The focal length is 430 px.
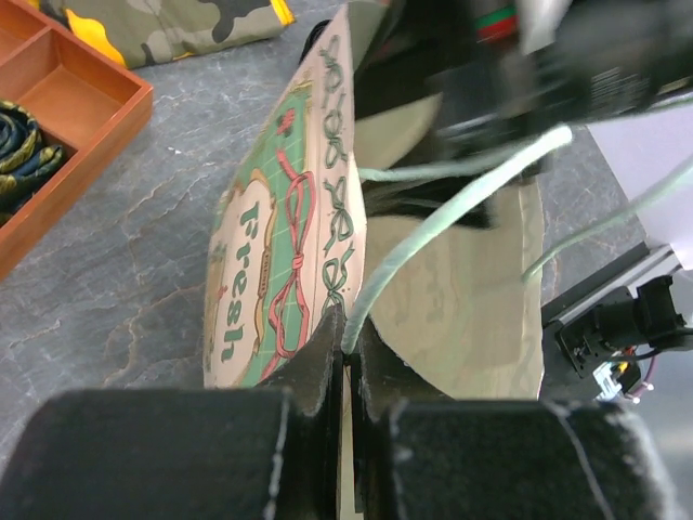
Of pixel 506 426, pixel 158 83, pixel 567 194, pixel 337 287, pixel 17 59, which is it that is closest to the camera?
pixel 506 426

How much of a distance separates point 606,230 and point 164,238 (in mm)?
686

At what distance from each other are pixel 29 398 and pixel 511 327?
0.344 metres

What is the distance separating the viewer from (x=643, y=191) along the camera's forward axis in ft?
2.526

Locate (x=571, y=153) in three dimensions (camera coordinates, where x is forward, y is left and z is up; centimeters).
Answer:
(74.0, -38.4, 19.0)

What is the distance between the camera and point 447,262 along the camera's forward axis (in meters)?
0.276

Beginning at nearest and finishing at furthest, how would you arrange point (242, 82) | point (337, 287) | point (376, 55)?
point (337, 287) < point (376, 55) < point (242, 82)

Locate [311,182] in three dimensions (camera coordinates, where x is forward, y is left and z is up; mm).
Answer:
(187, 18, 35)

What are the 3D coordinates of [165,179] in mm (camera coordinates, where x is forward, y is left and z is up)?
(404, 179, 79)

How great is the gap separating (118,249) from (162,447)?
386mm

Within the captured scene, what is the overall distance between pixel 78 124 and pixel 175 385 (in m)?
0.251

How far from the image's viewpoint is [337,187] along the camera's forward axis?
6.68 inches

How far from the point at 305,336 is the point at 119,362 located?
251 millimetres

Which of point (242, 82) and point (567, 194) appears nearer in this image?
point (242, 82)

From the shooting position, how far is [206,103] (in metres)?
0.450

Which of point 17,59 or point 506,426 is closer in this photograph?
point 506,426

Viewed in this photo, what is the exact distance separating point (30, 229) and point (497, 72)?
13.64 inches

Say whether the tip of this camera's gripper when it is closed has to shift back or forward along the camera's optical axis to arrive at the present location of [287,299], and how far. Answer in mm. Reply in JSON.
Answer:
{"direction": "forward", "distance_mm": 34}

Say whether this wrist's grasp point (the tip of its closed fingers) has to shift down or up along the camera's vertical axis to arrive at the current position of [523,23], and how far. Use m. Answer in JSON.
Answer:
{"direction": "up", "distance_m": 0.089}

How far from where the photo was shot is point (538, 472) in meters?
0.030

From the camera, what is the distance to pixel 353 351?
10.1cm

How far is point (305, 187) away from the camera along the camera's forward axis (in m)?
0.189

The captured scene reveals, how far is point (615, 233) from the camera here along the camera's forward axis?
0.723m

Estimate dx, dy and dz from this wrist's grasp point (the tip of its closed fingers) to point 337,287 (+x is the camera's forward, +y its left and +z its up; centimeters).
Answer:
(0.7, 0.4, 0.9)

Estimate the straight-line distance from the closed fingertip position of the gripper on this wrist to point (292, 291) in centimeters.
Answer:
3.9

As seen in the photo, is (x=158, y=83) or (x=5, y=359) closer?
(x=5, y=359)

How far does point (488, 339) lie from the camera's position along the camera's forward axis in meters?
0.265
